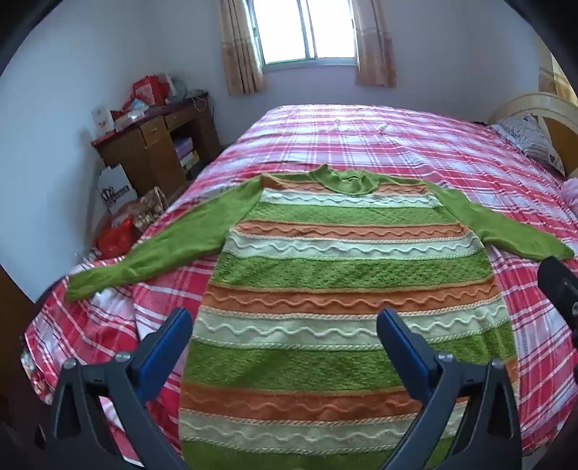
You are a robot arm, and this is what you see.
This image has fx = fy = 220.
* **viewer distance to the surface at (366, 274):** 267 millimetres
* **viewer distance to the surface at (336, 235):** 325 millimetres
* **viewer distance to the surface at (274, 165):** 511 millimetres
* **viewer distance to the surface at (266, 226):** 349 millimetres
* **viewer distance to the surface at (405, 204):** 359 millimetres
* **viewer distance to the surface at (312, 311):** 238 millimetres
